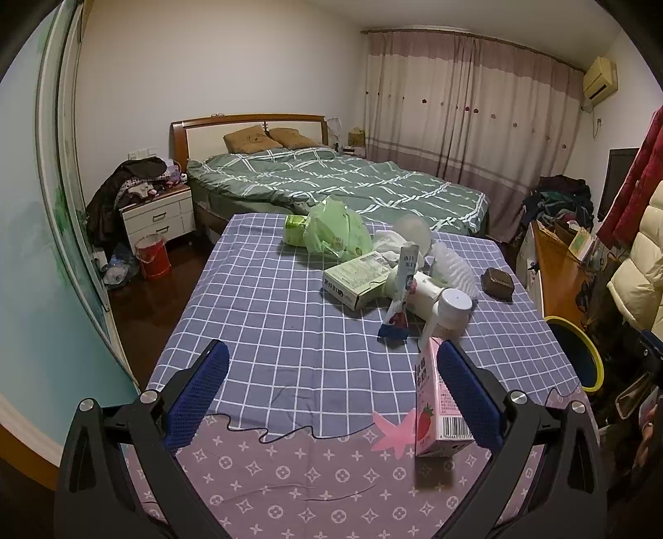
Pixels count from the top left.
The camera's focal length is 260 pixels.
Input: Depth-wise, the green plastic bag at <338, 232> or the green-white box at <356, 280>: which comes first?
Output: green-white box
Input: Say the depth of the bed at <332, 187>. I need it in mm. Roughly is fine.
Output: 1460
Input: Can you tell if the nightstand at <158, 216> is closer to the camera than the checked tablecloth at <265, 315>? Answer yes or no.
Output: no
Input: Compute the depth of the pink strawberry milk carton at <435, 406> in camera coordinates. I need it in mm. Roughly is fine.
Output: 186
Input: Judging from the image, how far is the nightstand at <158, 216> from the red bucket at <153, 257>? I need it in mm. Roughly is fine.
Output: 337
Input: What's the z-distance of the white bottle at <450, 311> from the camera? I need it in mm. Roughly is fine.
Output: 252
